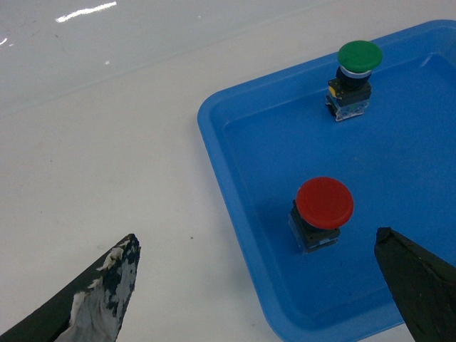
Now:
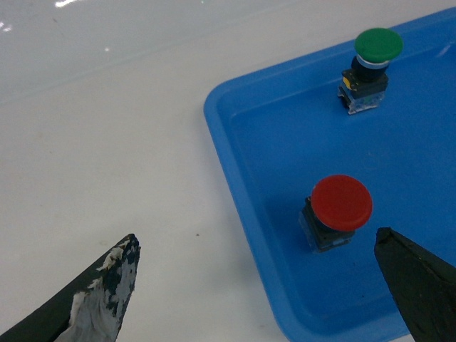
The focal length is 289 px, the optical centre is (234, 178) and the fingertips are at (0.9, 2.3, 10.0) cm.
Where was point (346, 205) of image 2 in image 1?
[330, 204]
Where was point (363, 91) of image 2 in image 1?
[348, 99]
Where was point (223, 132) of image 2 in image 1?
[216, 140]
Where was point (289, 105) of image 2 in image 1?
[280, 113]
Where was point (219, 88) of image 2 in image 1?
[212, 98]
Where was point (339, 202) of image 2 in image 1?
[323, 202]
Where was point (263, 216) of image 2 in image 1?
[254, 219]
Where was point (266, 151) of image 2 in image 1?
[257, 157]
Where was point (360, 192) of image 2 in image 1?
[342, 192]
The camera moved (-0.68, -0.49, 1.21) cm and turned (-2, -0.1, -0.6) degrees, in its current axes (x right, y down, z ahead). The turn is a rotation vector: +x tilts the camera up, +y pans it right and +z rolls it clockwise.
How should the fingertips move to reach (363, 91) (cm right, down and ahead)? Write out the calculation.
Match in image 1: (348, 99)
Lens distortion: small
Without the rotation = (348, 99) rotated by (2, 0.1, 0.6) degrees = (351, 89)
Shift in x = 351 - 363 = -12 px
Pixels from centre = 351 - 234 = 117 px
Depth = (focal length × move right - pixels from centre × move ahead) / shift = (289 × (-0.68) - 117 × 1.21) / (-12) = (-196.52 - 141.57) / (-12) = -338.09 / (-12) = 28.2 cm
Right of the camera ≈ 12.7 cm
Down from the camera ≈ -8.6 cm
Offset = (right, down, depth) - fingertips = (12.7, -8.6, 28.2) - (0.9, 2.3, 10.0) = (11.8, -10.9, 18.2) cm
Would closing now pinch that exact spot? no
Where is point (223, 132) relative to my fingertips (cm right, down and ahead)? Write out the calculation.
Match in image 1: (216, 140)
Lens distortion: small
Without the rotation = (216, 140) rotated by (2, 0.1, 0.6) degrees = (217, 130)
Shift in x = 217 - 223 = -6 px, too small to triangulate
Depth by eye ≈ 27.8 cm
Right of the camera = (x - centre x) × depth / focal length = (223 - 234) × 27.8 / 289 = -1.1 cm
Down from the camera = (y - centre y) × depth / focal length = (132 - 178) × 27.8 / 289 = -4.4 cm
Offset = (right, down, depth) - fingertips = (-1.1, -4.4, 27.8) - (0.9, 2.3, 10.0) = (-2.0, -6.7, 17.8) cm
Would closing now pinch that exact spot? no
